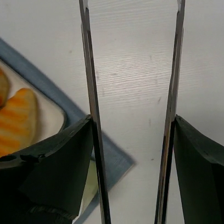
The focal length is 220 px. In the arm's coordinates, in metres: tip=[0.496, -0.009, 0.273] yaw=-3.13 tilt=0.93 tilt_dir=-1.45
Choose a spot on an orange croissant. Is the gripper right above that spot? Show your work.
Orange croissant: pixel (15, 119)
Where the gripper would land: (159, 109)
Gap right in the image: about -0.243 m
Gap up in the image: about -0.019 m
Image right, in the arm's axes = (cos(yaw), sin(yaw)) = (cos(-3.13), sin(-3.13)) = (-1.000, -0.012)
Image up, in the arm's axes = (-sin(yaw), cos(yaw)) = (0.012, -1.000)
Move = gap right * image right + gap up * image up = -0.243 * (-1.000, -0.012) + (-0.019) * (0.012, -1.000) = (0.243, 0.022) m
Target = tip + move = (0.496, -0.009) + (0.243, 0.022) = (0.739, 0.013) m
Length of the move = sqrt(0.243^2 + 0.022^2) = 0.244 m
Lined up (within 0.02 m)? 0.244 >= 0.02, so no
